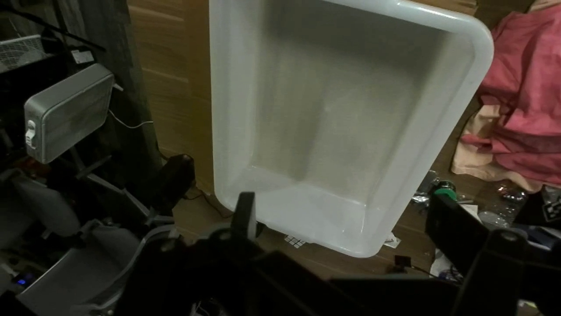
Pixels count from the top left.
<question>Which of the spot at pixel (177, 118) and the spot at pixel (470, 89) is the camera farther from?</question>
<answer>The spot at pixel (177, 118)</answer>
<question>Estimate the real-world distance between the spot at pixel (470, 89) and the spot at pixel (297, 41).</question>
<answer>8.5 in</answer>
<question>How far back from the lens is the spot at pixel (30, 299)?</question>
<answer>81.3 in</answer>
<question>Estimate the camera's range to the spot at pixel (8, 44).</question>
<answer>80.0 in</answer>
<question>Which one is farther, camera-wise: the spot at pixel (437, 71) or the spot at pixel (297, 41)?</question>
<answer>The spot at pixel (297, 41)</answer>
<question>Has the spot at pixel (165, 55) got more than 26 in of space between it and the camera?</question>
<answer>Yes</answer>
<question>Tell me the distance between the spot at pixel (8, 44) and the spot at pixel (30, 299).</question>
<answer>64.2 in</answer>
